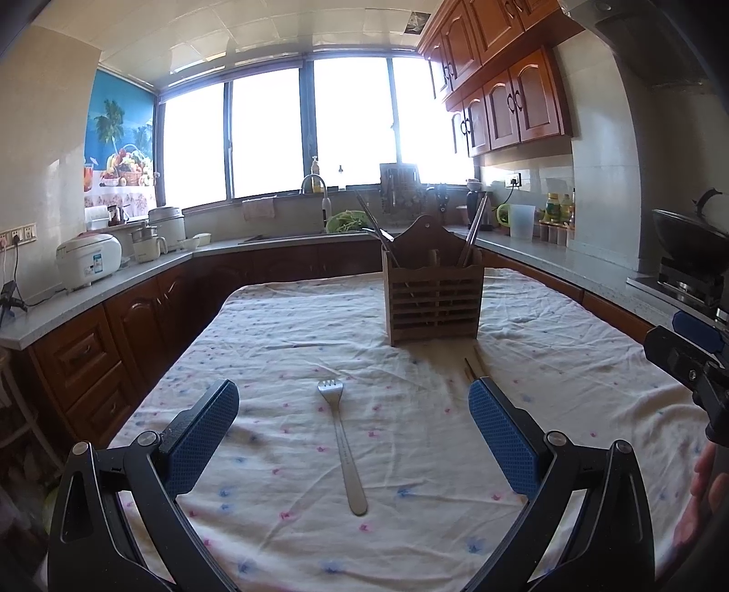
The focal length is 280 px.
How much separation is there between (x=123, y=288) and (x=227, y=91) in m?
1.868

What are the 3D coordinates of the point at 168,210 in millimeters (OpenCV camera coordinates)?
(-1186, -575, 1489)

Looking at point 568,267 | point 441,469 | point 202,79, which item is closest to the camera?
point 441,469

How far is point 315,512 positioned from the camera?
164 millimetres

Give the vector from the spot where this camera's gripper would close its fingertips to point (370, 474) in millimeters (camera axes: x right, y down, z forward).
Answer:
(16, 110, 69)

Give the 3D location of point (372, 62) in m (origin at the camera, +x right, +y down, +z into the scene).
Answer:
(0.176, -1.906, 1.669)

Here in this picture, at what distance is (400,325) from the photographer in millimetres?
405

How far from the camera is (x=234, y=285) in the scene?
1.435 metres

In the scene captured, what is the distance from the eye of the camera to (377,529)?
14.8 centimetres

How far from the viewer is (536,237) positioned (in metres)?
1.109

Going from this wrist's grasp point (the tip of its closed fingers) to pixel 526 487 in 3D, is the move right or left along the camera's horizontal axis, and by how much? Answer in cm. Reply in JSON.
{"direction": "right", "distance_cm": 4.9}

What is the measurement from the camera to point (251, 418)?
10.56 inches

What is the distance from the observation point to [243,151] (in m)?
1.889

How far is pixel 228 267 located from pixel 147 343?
24.04 inches

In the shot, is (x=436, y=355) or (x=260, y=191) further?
(x=260, y=191)

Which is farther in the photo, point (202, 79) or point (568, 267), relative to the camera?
point (202, 79)

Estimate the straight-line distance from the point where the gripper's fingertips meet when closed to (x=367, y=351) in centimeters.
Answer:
27.0

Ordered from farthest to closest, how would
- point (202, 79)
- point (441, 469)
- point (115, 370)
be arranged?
point (202, 79)
point (115, 370)
point (441, 469)

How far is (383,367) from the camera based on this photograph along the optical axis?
35.6cm

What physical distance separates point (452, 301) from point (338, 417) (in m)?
0.235

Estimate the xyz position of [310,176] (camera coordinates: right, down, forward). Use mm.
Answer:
(-259, -797, 1706)

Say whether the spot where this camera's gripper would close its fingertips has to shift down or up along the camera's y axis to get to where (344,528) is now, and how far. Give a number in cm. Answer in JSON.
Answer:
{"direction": "down", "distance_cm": 12.8}

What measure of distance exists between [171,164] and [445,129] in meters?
2.264

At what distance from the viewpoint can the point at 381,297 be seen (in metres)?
0.611

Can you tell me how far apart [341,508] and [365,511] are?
0.018 metres

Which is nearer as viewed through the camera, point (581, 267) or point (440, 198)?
point (581, 267)

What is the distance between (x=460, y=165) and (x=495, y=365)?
6.835 ft
